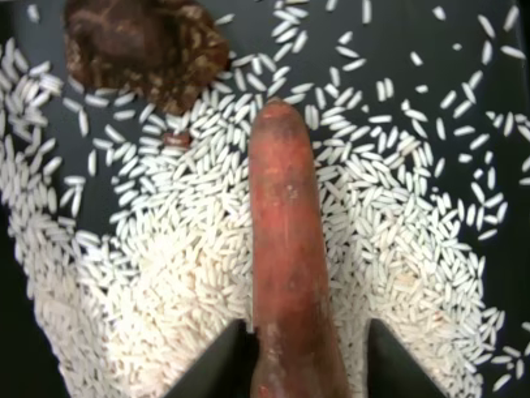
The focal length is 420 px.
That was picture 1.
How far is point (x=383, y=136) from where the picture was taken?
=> 12.9 centimetres.
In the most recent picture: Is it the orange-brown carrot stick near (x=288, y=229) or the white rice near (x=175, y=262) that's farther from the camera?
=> I'd go with the white rice.
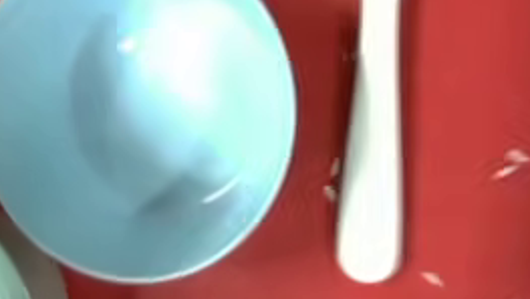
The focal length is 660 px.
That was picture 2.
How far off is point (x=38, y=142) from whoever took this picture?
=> Maybe 24.9 centimetres.
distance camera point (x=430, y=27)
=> Around 23.8 centimetres.
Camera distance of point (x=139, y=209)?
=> It's 26.2 centimetres away.
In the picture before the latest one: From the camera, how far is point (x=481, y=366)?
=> Close to 13.9 centimetres.
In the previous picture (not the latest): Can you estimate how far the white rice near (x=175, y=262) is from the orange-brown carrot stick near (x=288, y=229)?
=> Best guess: 4.5 centimetres.
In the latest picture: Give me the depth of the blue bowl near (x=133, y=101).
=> 26.2 centimetres or so.
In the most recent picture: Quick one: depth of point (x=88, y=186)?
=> About 26.0 centimetres from the camera.
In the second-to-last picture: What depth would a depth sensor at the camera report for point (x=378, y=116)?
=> Its depth is about 12.9 centimetres.
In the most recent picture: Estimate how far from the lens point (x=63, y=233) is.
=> I'd say 23.8 centimetres.
